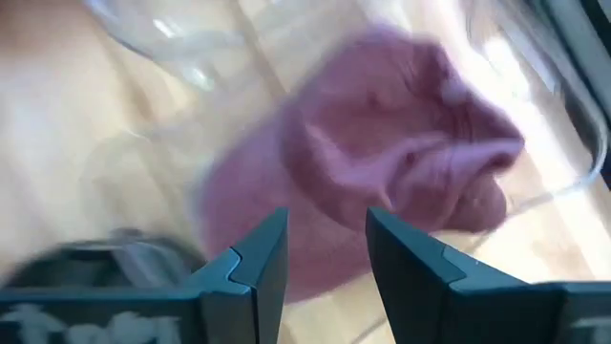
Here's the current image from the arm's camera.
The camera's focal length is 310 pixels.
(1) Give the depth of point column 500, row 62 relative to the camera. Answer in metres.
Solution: 0.292 metres.
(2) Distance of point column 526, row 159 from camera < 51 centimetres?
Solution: Yes.
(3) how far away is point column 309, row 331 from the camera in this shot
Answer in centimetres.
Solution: Roughly 26.7 centimetres from the viewpoint.
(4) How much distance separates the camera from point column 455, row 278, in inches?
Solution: Point column 455, row 278 sits about 2.4 inches away.
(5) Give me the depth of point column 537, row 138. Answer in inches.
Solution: 11.3 inches or so.
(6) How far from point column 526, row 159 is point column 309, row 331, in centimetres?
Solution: ~25.2 centimetres
